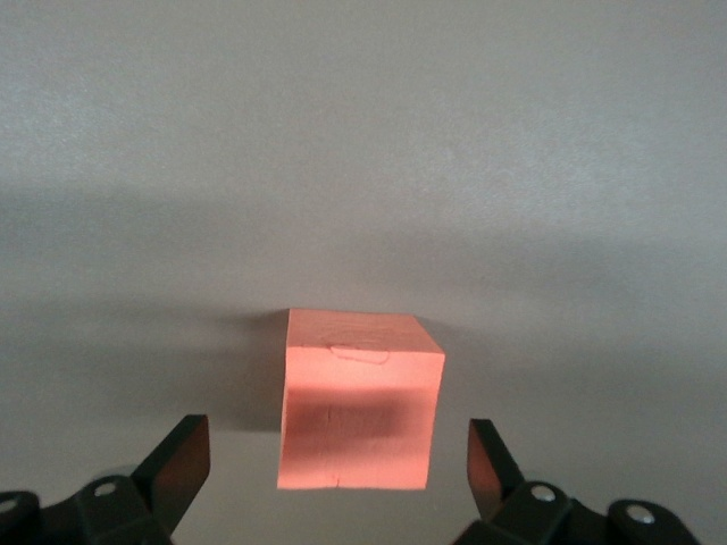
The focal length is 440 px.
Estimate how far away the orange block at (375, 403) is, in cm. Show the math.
True size ~ 5.8 cm
Opposite edges: (284, 397), (435, 407)
Size in pixels = sqrt((435 - 284)**2 + (407 - 397)**2) = 151 px
Distance from the camera = focal length * true size / size in pixels = 440 * 5.8 / 151 = 16.9 cm
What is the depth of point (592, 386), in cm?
24.2
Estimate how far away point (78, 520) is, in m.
0.096
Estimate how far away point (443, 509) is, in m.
0.245
